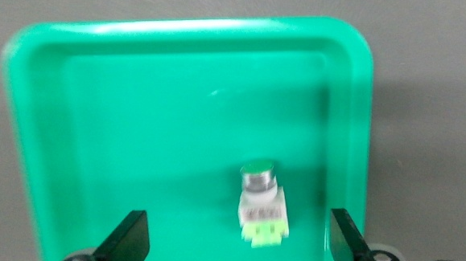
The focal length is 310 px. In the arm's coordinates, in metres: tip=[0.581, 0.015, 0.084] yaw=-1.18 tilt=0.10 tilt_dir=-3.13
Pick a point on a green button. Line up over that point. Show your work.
Green button: at (261, 202)
Going straight down, the gripper lands at: (250, 174)
Gap right in the image ≈ 0.009 m
Gap up in the image ≈ -0.022 m
Image right, in the arm's axes = (cos(yaw), sin(yaw)) = (cos(-1.18), sin(-1.18)) = (0.381, -0.925)
Image up, in the arm's axes = (-sin(yaw), cos(yaw)) = (0.925, 0.381)
Move = gap right × image right + gap up × image up = 0.009 × (0.381, -0.925) + (-0.022) × (0.925, 0.381) = (-0.017, -0.017) m
Goal = tip + move = (0.581, 0.015) + (-0.017, -0.017) = (0.564, -0.002) m
Length of the move = √((-0.017)² + (-0.017)²) = 0.024 m
Lined up to begin with (within 0.02 m)? 0.024 ≥ 0.02, so no
